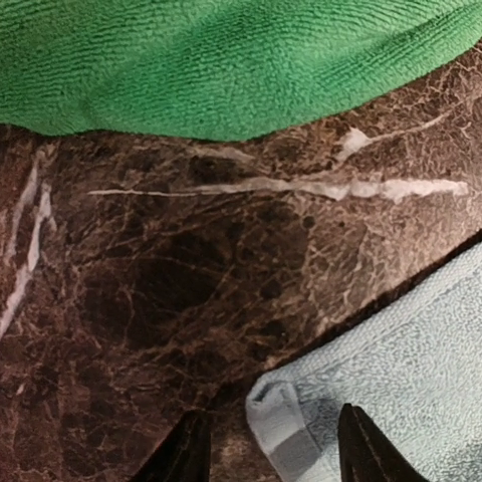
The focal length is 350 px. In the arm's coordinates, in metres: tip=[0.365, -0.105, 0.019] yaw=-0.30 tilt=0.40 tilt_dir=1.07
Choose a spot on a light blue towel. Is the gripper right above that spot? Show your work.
Light blue towel: pixel (472, 372)
Going straight down, the gripper lands at: (274, 421)
Offset right in the image ~ 0.066 m
Offset up in the image ~ 0.009 m
Image right, in the arm's axes = (cos(yaw), sin(yaw)) = (cos(-0.30), sin(-0.30)) = (0.955, -0.296)
Image up, in the arm's axes = (-sin(yaw), cos(yaw)) = (0.296, 0.955)
Move = offset right * image right + offset up * image up = 0.066 * (0.955, -0.296) + 0.009 * (0.296, 0.955) = (0.066, -0.011) m
Target = tip + move = (0.365, -0.105) + (0.066, -0.011) = (0.431, -0.116) m
Distance to move = sqrt(0.066**2 + (-0.011)**2) = 0.067 m
Lined up (within 0.02 m)? 0.067 >= 0.02, so no
